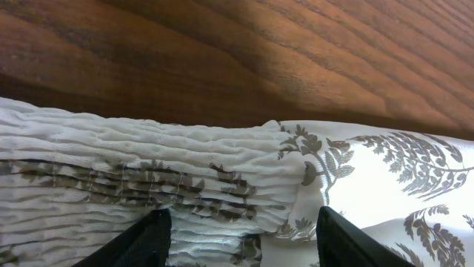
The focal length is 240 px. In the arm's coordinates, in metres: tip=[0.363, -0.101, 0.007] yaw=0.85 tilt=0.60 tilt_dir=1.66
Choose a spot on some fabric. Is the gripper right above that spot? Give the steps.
Fabric: at (244, 182)
Going straight down, the gripper lands at: (236, 219)
Gap right in the image ≈ 0.001 m
Gap up in the image ≈ 0.016 m
Image right, in the arm's axes = (cos(yaw), sin(yaw)) = (cos(0.85), sin(0.85)) = (0.660, 0.751)
Image up, in the arm's axes = (-sin(yaw), cos(yaw)) = (-0.751, 0.660)
Move = gap right × image right + gap up × image up = 0.001 × (0.660, 0.751) + 0.016 × (-0.751, 0.660) = (-0.011, 0.011) m
Target = tip + move = (0.363, -0.101) + (-0.011, 0.011) = (0.352, -0.090) m
Distance to move = √((-0.011)² + 0.011²) = 0.016 m
Lined up (within 0.02 m)? 0.016 < 0.02, so yes
